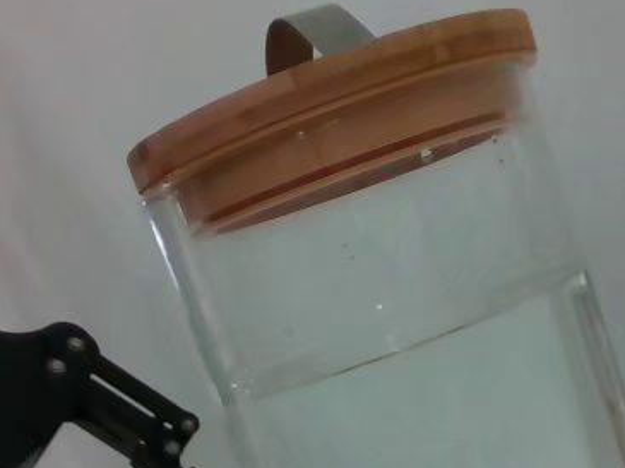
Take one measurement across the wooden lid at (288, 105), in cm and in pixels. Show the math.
Physical size ≈ 14.7 cm
Edge pixels: (129, 160), (528, 24)
Size in pixels = √((528 − 129)² + (160 − 24)²) = 422 px
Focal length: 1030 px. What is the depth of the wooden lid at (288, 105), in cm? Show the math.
Distance = focal length × physical size ÷ size in pixels = 1030 × 14.7 ÷ 422 = 35.9 cm
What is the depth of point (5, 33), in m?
1.01
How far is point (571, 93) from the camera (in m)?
0.52
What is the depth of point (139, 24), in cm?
81.8
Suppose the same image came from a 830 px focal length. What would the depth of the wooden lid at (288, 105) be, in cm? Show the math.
Distance = focal length × physical size ÷ size in pixels = 830 × 14.7 ÷ 422 = 28.9 cm
